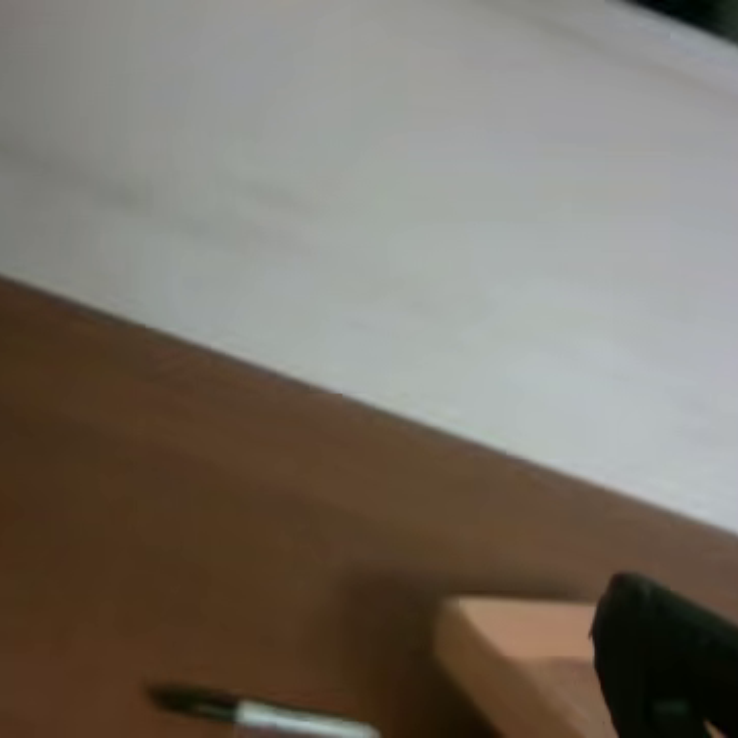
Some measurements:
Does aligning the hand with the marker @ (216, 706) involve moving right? no
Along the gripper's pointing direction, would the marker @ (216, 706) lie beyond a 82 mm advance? yes
